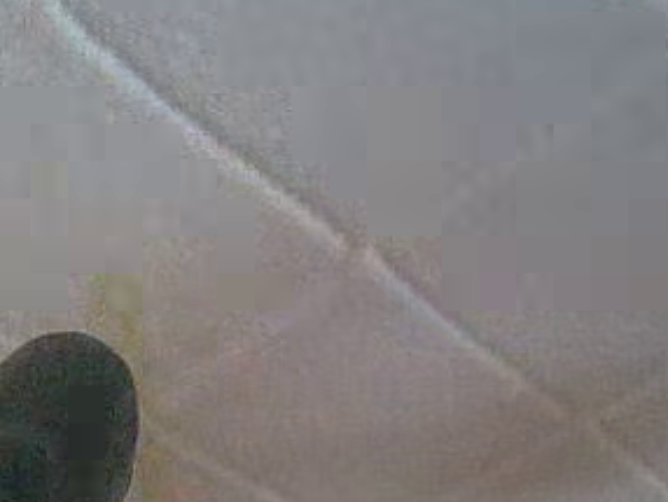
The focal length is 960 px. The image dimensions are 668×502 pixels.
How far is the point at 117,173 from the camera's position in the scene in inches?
10.25

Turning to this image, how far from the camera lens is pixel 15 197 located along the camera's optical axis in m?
0.27

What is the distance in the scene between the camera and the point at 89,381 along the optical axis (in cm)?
9.2

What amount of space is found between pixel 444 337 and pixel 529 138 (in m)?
0.08

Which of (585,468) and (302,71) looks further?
(585,468)

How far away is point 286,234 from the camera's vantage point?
0.27m

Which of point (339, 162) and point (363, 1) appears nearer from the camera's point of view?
point (363, 1)

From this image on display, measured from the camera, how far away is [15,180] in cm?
26.3

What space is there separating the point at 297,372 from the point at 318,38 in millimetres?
120

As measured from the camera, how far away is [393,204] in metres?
0.26

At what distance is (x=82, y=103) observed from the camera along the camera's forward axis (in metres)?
0.25

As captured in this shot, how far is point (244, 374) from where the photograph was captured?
1.027ft

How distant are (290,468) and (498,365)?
0.299ft

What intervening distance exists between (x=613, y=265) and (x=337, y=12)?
0.369ft

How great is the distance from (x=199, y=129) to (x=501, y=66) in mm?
78

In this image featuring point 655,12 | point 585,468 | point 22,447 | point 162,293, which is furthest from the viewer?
point 585,468

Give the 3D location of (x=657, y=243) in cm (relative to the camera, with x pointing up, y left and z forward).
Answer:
(0.2, -9.3, 27.2)

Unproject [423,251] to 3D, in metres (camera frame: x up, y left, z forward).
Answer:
(0.000, -0.026, 0.276)

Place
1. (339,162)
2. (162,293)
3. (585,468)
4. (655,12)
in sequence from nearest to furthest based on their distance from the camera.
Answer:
(655,12) < (339,162) < (162,293) < (585,468)

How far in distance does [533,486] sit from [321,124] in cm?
17.9

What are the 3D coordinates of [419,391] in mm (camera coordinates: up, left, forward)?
(-47, -29, 317)

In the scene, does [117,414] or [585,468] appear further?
[585,468]

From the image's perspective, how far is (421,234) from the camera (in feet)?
0.89
